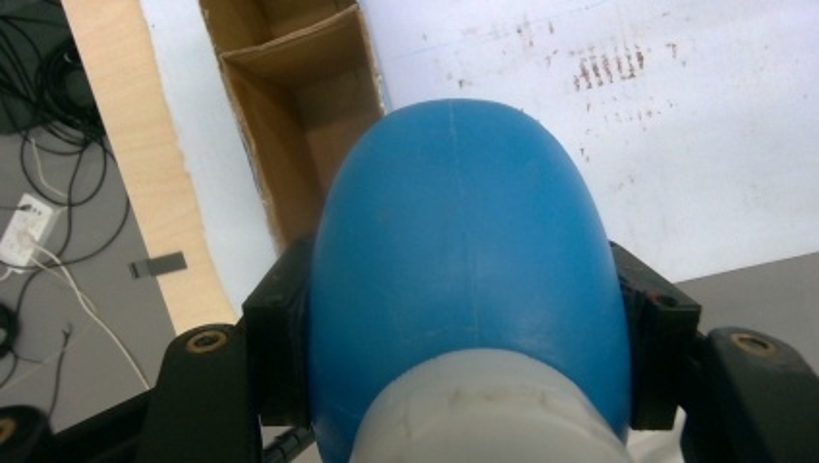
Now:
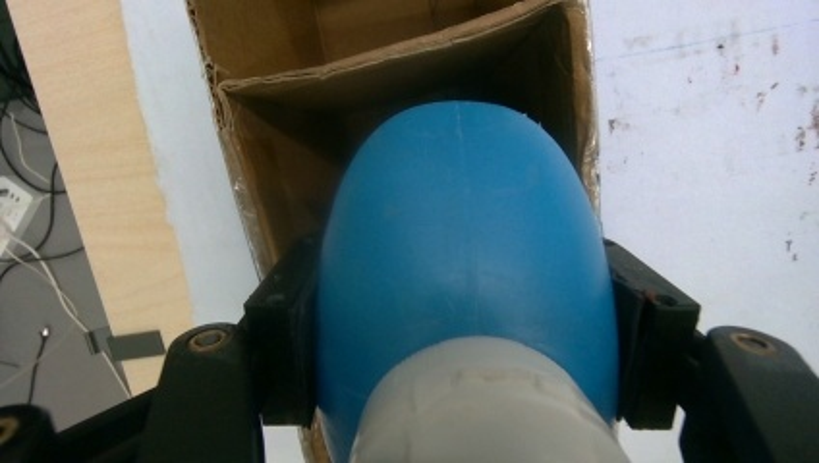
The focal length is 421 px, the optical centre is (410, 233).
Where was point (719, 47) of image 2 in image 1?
[518, 31]
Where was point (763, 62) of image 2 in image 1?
[546, 38]
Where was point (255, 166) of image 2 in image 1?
[237, 92]
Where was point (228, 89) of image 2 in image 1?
[228, 58]
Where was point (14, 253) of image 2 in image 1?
[38, 261]
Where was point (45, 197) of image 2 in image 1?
[63, 210]
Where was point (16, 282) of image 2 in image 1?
[40, 287]
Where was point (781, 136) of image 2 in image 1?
[565, 82]
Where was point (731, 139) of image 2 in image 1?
[535, 87]
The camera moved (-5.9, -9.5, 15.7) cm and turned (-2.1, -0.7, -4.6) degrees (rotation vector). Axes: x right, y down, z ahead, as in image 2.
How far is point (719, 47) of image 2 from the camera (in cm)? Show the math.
Same point in image 1: (518, 31)
Lens distortion: small
Corrected for the turn = (518, 31) rotated by (2.1, 0.7, 4.6) degrees = (542, 21)
Disparity in x = 542 - 719 = -177 px
Pixels from centre = 542 - 410 = 132 px
Depth = (focal length * move right - pixels from centre * move ahead) / disparity = (421 * (-5.9) - 132 * 15.7) / (-177) = (-2483.9 - 2072.4) / (-177) = -4556.3 / (-177) = 25.7 cm
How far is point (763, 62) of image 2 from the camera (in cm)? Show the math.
Same point in image 1: (546, 38)
Lens distortion: small
Corrected for the turn = (546, 38) rotated by (2.1, 0.7, 4.6) degrees = (570, 30)
Disparity in x = 570 - 763 = -193 px
Pixels from centre = 570 - 410 = 160 px
Depth = (focal length * move right - pixels from centre * move ahead) / disparity = (421 * (-5.9) - 160 * 15.7) / (-193) = (-2483.9 - 2512) / (-193) = -4995.9 / (-193) = 25.9 cm
